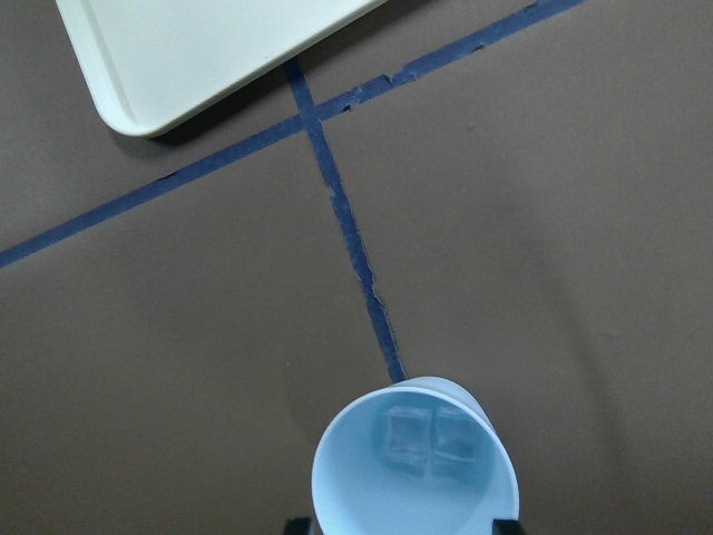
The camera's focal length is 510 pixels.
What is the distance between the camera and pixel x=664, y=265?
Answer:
Looks like 24.7cm.
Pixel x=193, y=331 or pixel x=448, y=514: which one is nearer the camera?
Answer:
pixel x=448, y=514
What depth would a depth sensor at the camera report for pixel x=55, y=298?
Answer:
Pixel x=55, y=298 sits about 33.2cm away.
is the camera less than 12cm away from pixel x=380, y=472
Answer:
Nope.
